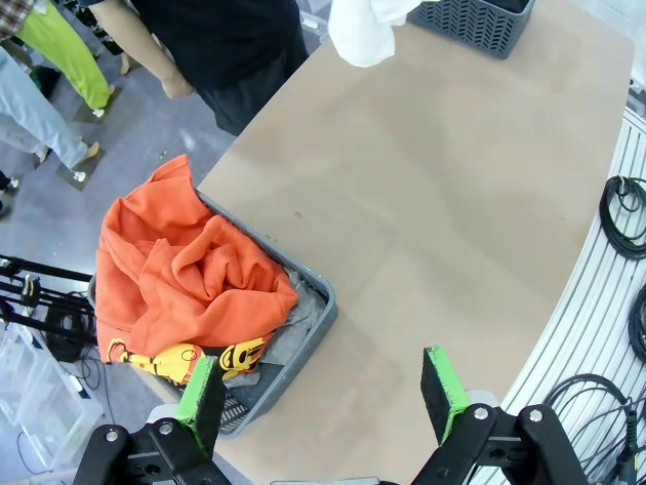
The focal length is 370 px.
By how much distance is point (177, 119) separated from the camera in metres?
1.819

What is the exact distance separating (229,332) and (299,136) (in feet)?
1.177

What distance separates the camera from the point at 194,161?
1.713m

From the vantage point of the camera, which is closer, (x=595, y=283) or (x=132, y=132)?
(x=595, y=283)

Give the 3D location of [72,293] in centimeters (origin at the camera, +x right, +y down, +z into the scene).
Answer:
(-133.8, 27.3, 165.3)

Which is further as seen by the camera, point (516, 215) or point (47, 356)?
point (47, 356)

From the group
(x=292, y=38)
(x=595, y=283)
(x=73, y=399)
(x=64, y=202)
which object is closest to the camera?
(x=595, y=283)

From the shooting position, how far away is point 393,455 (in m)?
0.448

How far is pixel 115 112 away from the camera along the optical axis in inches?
77.28

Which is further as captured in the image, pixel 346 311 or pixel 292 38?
pixel 292 38

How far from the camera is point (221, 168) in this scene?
2.063 feet

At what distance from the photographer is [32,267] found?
1050mm

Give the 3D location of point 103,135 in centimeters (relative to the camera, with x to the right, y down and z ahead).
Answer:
(-134.0, -65.2, 192.3)

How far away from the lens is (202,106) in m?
1.813

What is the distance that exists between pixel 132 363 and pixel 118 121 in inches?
80.24

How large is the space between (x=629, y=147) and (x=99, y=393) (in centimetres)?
220.7

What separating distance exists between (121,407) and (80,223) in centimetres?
102.8

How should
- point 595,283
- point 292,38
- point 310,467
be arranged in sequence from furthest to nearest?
point 292,38
point 595,283
point 310,467

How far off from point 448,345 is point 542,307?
0.154 m

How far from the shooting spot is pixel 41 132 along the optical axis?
4.737 ft

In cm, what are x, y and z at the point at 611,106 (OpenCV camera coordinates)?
(56.5, -26.7, 53.1)

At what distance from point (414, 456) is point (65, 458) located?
1.862m

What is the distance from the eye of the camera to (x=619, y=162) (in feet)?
2.077
